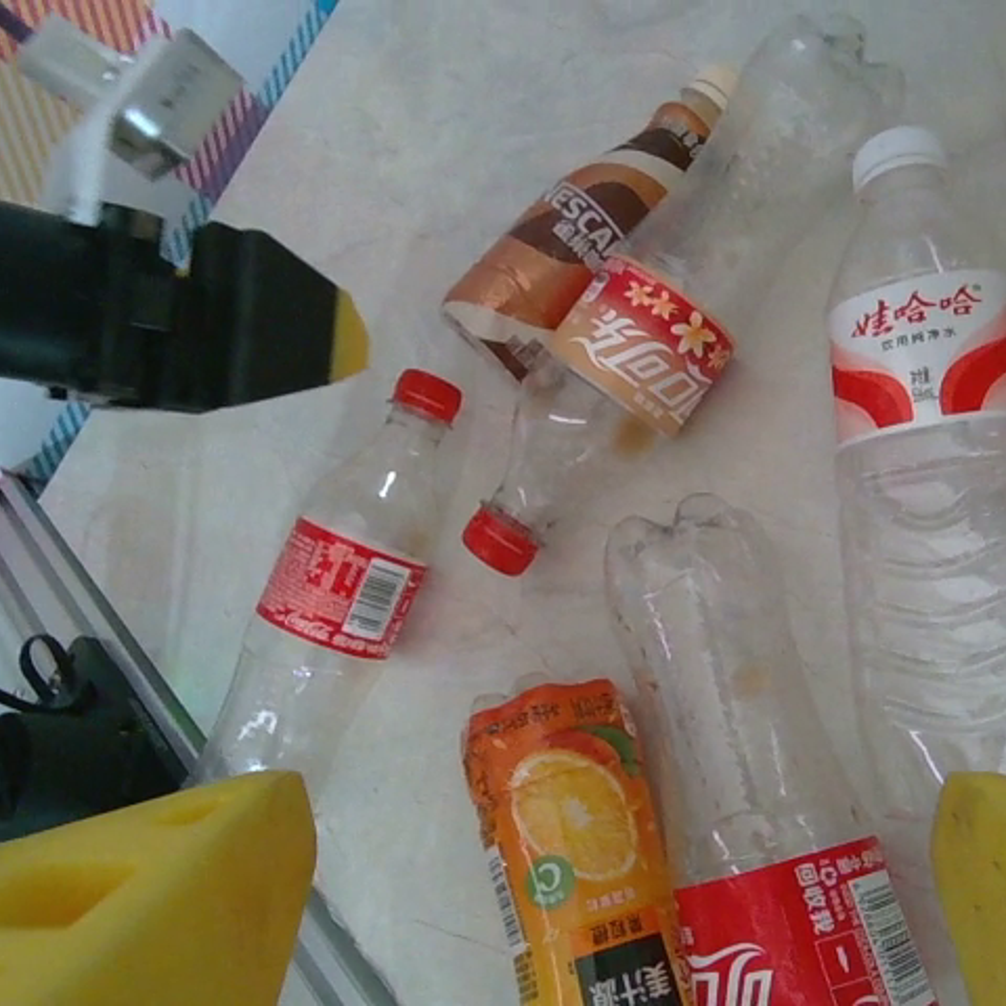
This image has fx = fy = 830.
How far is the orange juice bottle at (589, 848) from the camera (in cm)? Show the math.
Actual span ≈ 5.6 cm
Opposite edges: (491, 873), (658, 832)
Apparent span = √((658 − 491)² + (873 − 832)²) = 172 px
Depth = focal length × actual span ÷ apparent span = 830 × 5.6 ÷ 172 = 27.0 cm
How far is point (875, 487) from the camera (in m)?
0.241
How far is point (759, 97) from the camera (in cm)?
32.5
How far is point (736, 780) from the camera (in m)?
0.241
